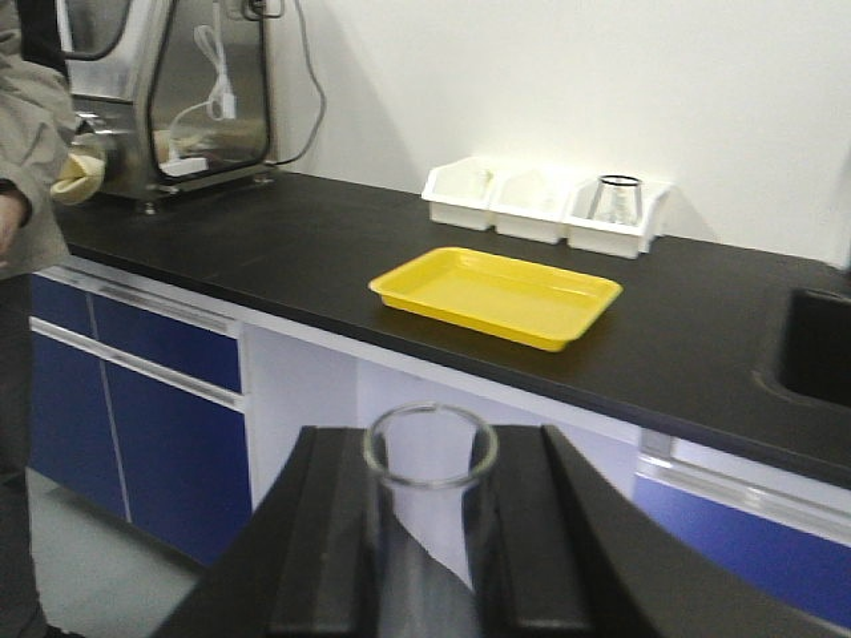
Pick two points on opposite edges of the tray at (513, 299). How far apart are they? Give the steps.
Physical size ≈ 34.1 cm
Edges: (389, 271), (595, 319)
Size in pixels = √((595 − 389)² + (319 − 271)²) = 212 px
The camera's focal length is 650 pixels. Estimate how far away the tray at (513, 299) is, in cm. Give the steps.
Depth = focal length × physical size / size in pixels = 650 × 34.1 / 212 = 104.6 cm
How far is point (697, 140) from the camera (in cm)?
136.5
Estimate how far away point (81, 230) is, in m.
1.332
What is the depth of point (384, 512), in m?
0.094
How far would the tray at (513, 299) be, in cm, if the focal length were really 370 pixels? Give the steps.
Depth = focal length × physical size / size in pixels = 370 × 34.1 / 212 = 59.5 cm
